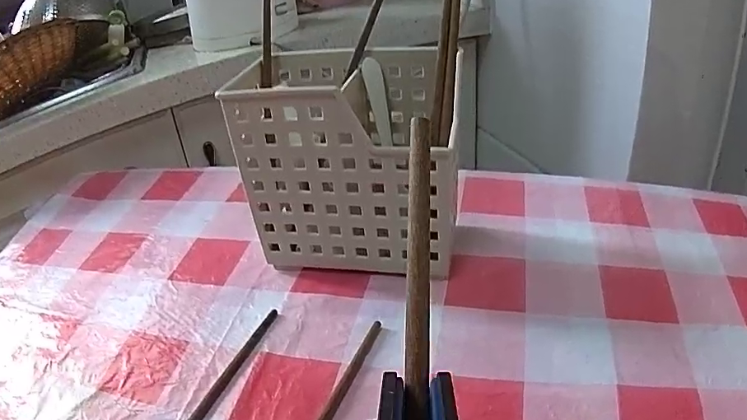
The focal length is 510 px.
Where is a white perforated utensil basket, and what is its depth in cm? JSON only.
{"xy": [327, 195], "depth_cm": 33.4}
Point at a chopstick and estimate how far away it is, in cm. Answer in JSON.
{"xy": [332, 407], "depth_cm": 28.6}
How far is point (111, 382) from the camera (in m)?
0.30
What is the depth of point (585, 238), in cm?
40.2
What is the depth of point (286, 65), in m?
0.35
